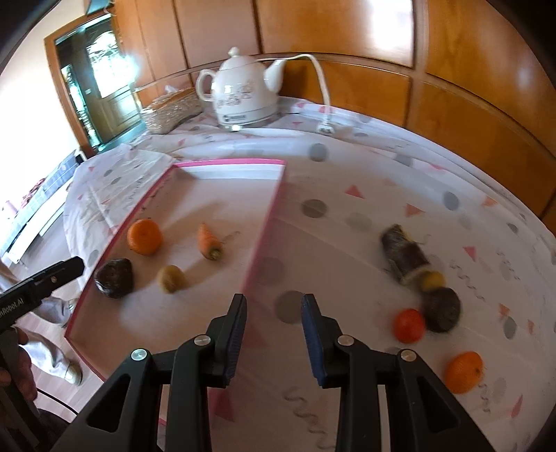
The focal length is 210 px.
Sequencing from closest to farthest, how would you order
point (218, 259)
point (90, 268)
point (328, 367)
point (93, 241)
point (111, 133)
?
point (328, 367) < point (218, 259) < point (90, 268) < point (93, 241) < point (111, 133)

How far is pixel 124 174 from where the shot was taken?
0.386 meters

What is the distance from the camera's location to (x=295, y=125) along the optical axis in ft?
1.288

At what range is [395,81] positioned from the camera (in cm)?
26.5

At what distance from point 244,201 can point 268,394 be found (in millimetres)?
207

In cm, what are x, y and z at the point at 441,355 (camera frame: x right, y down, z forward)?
(15.0, 10.0, 12.6)

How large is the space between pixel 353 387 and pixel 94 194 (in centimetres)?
56.2

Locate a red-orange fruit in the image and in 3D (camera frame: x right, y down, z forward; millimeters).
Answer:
[409, 326], at (107, 66, 134)

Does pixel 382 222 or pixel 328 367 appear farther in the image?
pixel 382 222

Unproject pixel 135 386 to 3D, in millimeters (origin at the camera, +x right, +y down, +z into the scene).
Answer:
(-46, 48, 48)

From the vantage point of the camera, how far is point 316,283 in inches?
7.23

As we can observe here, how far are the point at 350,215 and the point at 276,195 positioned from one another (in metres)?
0.087

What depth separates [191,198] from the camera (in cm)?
27.2

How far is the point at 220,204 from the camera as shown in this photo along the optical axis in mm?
255

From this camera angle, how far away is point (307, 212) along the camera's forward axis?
0.771ft

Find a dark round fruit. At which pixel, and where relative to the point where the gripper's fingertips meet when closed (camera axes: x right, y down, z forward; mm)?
[442, 309], offset (144, 21, 4)

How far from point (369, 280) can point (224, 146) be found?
1.034 feet

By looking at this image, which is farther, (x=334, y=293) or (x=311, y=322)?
(x=334, y=293)

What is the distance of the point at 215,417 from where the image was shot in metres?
0.118
